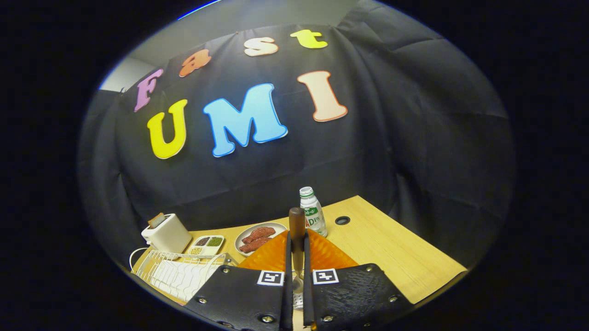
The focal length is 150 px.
the surface at (185, 162) depth (from camera) (inches) = 23.8
closer one (the table at (395, 248), the spoon at (297, 230)) = spoon
farther-by the white dish at (239, 243) vs the orange plate at (322, 255) (inches) = 14.6
the small bottle at (312, 212) distance from viewpoint (inches) = 15.5
farther from viewpoint the little tray at (207, 244) vs the surface at (375, 92) = surface at (375, 92)
range to the surface at (193, 158) (inches) = 24.0
the surface at (413, 187) camera depth (inches) = 21.8
